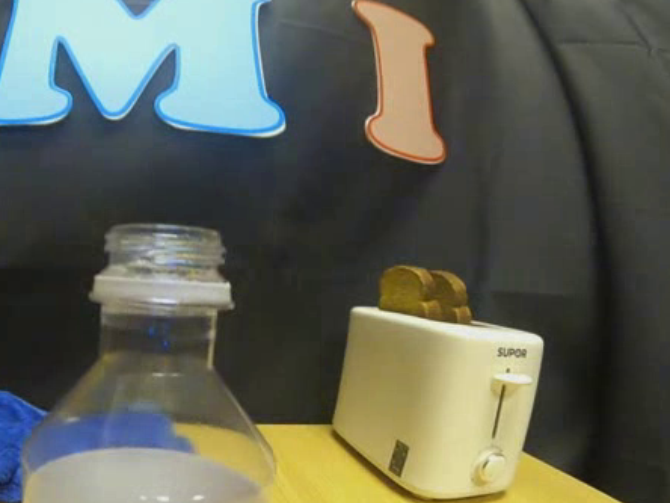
distance from camera to the spot at pixel x=175, y=382 in cm? No need to be exact. Tell me briefly.
Answer:
9cm from the camera.
Could you estimate how far the spot at pixel x=462, y=191 is from the camera in cm? No need to be exact. Tell me briefly.
Answer:
71cm.
Say the depth of the spot at pixel x=202, y=88. Answer in cm. No need to be exact. Tell me briefly.
Answer:
Depth: 53cm.
Depth reading at the spot at pixel x=331, y=340 in cm? No need to be exact. Tell me briefly.
Answer:
About 59cm.
Work out how far the spot at pixel x=112, y=148 is from the spot at pixel x=331, y=340. Answer in cm. No need to be exact. Tell me briefly.
Answer:
I get 36cm.
Camera distance of the spot at pixel x=166, y=52 in cm? No need to be exact. Tell me briefly.
Answer:
I'd say 51cm.
Which is closer to the camera if you compare the spot at pixel x=112, y=148 and the spot at pixel x=334, y=308? Tell me briefly.
Answer:
The spot at pixel x=112, y=148 is in front.
